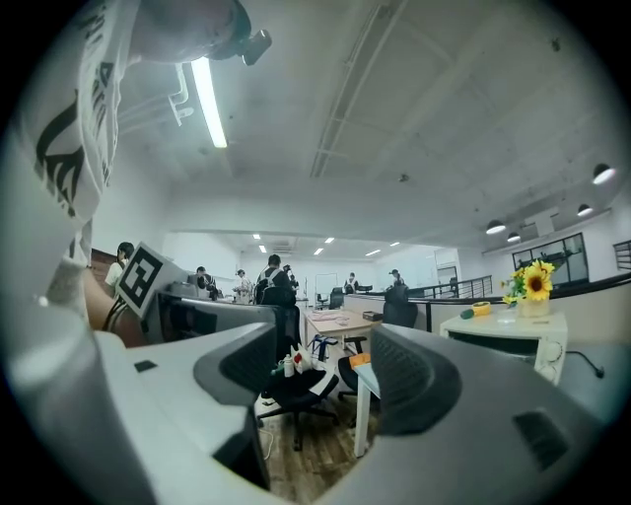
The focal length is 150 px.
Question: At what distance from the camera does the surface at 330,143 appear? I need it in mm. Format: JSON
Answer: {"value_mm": 2133}

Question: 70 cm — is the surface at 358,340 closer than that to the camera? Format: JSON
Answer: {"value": false}

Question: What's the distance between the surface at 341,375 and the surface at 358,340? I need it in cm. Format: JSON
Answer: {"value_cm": 39.0}

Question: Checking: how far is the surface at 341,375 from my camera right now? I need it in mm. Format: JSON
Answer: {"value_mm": 1070}

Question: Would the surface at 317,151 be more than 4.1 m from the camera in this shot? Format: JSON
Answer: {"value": false}

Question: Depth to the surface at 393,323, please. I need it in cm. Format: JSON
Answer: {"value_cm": 121.3}

